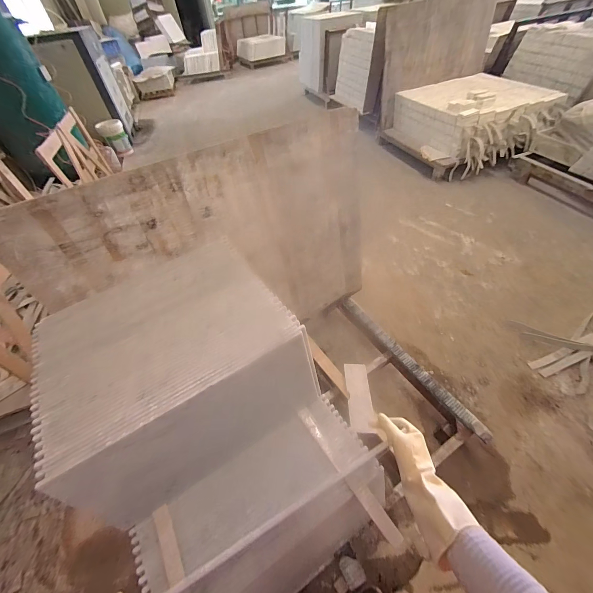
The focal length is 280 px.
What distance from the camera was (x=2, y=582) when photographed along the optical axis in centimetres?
103.6

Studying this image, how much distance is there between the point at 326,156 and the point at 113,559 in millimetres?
1746

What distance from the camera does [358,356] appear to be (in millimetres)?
1464

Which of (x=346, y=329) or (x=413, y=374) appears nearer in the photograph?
(x=413, y=374)

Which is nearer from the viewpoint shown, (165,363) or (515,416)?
(165,363)

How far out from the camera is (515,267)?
5.726 feet

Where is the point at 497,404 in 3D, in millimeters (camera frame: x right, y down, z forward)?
(921, 495, 1279)

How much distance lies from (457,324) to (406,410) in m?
0.585

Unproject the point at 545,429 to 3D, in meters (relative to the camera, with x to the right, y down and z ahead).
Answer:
(1.056, 0.566, 1.184)

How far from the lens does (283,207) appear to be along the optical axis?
42.06 inches

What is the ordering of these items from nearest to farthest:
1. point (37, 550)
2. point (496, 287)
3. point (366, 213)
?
point (37, 550)
point (496, 287)
point (366, 213)

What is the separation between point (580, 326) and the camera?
1446 millimetres

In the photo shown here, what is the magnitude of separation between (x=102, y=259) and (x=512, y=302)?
1.976 m

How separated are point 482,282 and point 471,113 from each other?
4.453 ft

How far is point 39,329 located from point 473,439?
5.142 ft

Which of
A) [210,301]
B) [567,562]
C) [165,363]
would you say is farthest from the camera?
[567,562]

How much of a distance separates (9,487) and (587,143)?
379.2 centimetres

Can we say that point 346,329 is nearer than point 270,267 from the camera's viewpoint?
No

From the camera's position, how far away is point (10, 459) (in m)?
1.304

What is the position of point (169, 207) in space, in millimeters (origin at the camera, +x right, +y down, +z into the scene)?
(-392, -275, 860)

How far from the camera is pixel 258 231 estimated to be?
105.7 cm

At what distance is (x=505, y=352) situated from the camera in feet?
4.686

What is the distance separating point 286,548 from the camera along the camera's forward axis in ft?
2.231
